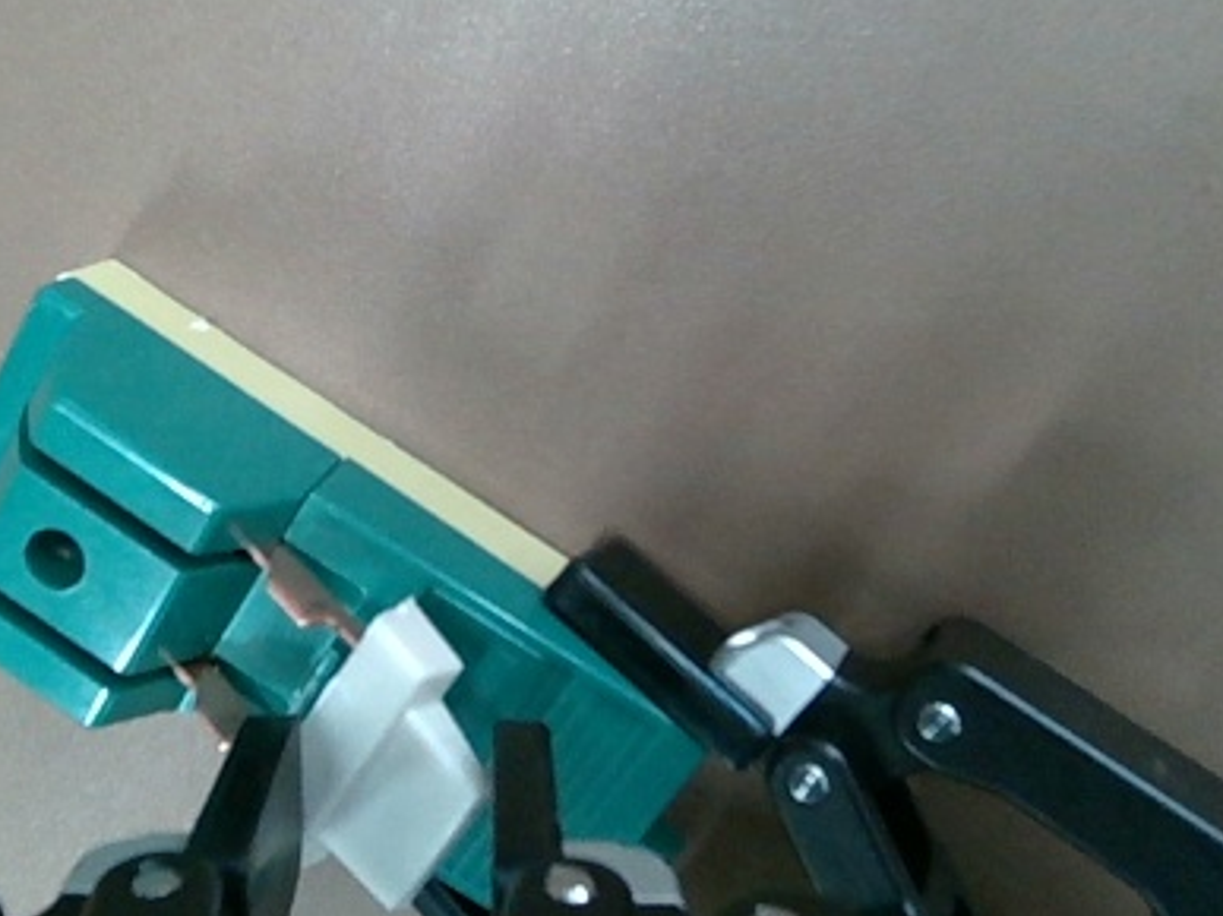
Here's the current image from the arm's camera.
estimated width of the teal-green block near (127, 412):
3.8 cm.
